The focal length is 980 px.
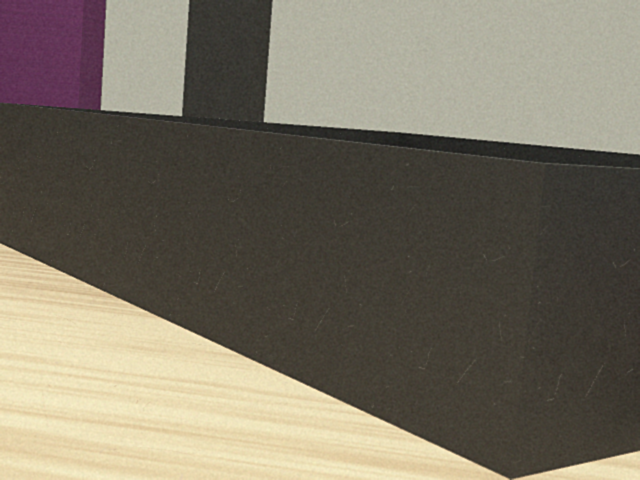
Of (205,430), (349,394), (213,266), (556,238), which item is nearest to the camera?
(556,238)

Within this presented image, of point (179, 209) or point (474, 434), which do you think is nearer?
point (474, 434)

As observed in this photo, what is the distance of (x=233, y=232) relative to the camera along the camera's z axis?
1.092 ft

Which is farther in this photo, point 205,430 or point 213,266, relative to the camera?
point 213,266

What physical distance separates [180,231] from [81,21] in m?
1.34

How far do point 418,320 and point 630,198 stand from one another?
0.203 feet

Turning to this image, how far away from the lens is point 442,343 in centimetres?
25.0

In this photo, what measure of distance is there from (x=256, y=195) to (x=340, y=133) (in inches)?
14.43

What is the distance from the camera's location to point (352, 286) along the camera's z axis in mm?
280

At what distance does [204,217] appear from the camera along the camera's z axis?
349mm

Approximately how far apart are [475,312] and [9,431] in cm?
11.7

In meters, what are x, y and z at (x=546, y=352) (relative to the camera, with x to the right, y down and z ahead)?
(0.054, 0.027, 0.233)

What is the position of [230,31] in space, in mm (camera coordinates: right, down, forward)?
(-320, -746, 3505)

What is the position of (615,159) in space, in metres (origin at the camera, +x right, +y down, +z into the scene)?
(0.169, -0.046, 0.560)

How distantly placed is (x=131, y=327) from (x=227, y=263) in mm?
49

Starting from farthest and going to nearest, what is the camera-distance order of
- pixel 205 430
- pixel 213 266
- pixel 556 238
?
pixel 213 266, pixel 205 430, pixel 556 238

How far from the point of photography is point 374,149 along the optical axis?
0.27 metres

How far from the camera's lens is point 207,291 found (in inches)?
13.68

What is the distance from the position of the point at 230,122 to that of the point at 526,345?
42.5 cm

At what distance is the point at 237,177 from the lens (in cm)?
33.0

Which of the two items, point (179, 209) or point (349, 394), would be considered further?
point (179, 209)

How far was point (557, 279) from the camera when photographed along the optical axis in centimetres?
23.1

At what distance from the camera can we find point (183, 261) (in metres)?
0.36
